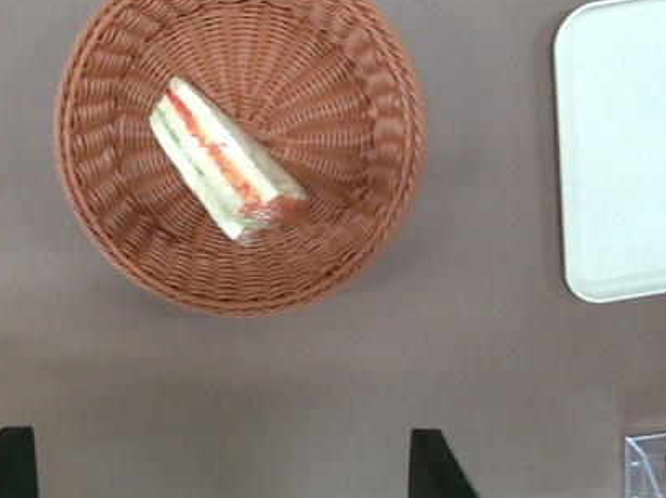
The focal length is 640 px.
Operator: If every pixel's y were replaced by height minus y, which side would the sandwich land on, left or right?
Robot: left
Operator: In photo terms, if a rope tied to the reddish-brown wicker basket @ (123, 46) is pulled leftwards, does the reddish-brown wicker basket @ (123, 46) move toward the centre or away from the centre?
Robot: away from the centre
